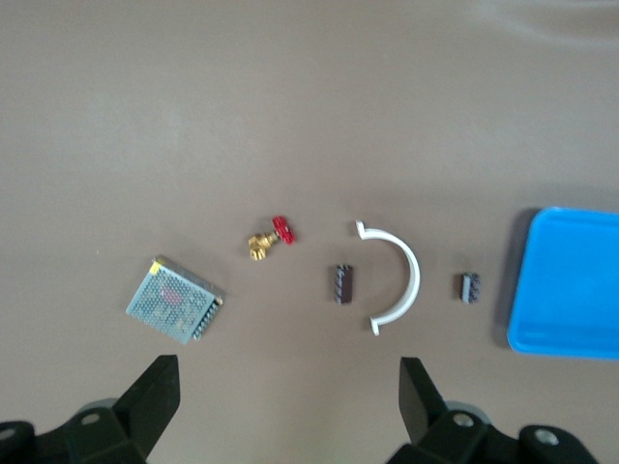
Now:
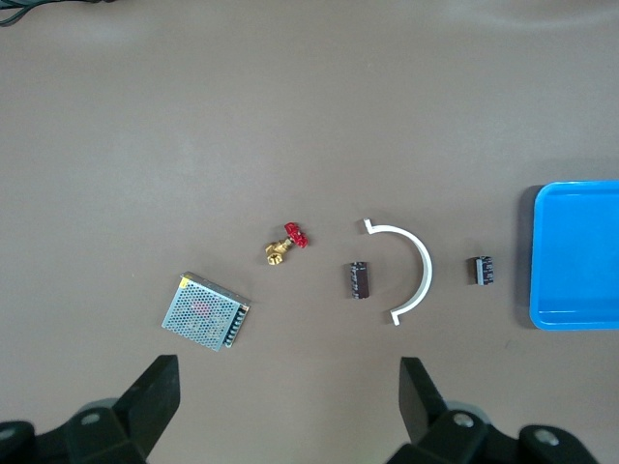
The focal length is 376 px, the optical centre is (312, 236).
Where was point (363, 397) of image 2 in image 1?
[331, 402]
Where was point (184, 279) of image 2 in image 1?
[155, 264]
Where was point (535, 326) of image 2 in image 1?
[510, 347]
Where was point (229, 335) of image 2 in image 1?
[199, 328]
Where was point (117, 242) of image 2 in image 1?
[83, 214]
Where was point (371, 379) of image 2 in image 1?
[342, 384]
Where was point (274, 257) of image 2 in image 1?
[256, 251]
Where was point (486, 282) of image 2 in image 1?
[470, 300]
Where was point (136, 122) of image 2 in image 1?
[117, 81]
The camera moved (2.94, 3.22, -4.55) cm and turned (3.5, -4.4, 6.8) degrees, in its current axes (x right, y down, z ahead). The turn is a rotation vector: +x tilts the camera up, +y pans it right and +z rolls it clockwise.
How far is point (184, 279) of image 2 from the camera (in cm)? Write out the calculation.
Match in image 1: (155, 264)
Lens distortion: small
With the camera's turn undone = (155, 264) rotated by (-3.5, 4.4, -6.8) degrees = (192, 302)
Shift in y = 302 - 279 = 23 px
Pixels from centre = 302 - 236 = 66 px
Depth = (focal length · move down - pixels from centre · move ahead) / shift = (376 · 3.22 - 66 · (-4.55)) / 23 = (1210.72 - (-300.3)) / 23 = 1511.02 / 23 = 65.7 cm
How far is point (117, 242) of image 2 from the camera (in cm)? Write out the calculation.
Match in image 1: (83, 214)
Lens distortion: small
With the camera's turn undone = (83, 214) rotated by (-3.5, 4.4, -6.8) degrees = (121, 262)
Shift in y = 262 - 242 = 20 px
Pixels from centre = 262 - 236 = 26 px
Depth = (focal length · move down - pixels from centre · move ahead) / shift = (376 · 3.22 - 26 · (-4.55)) / 20 = (1210.72 - (-118.3)) / 20 = 1329.02 / 20 = 66.5 cm
